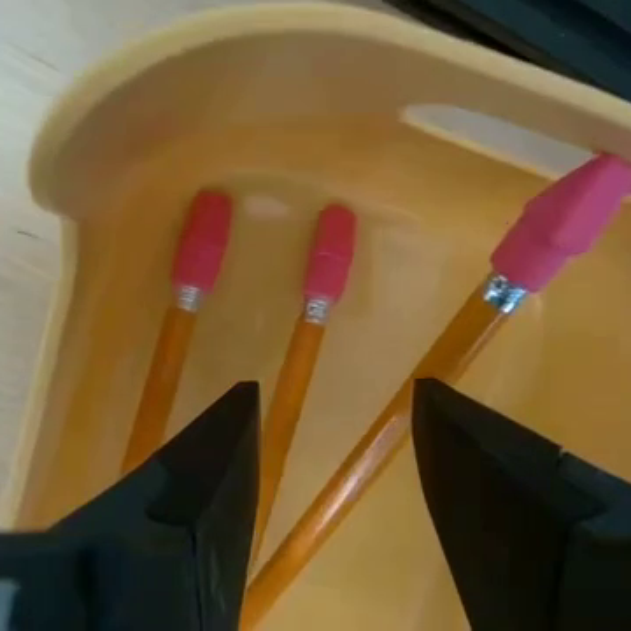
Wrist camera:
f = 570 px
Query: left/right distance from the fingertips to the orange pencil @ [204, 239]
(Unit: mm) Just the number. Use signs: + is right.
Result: -30
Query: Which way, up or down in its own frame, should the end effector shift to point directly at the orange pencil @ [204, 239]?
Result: up
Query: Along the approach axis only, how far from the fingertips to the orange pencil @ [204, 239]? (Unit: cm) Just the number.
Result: 4.1
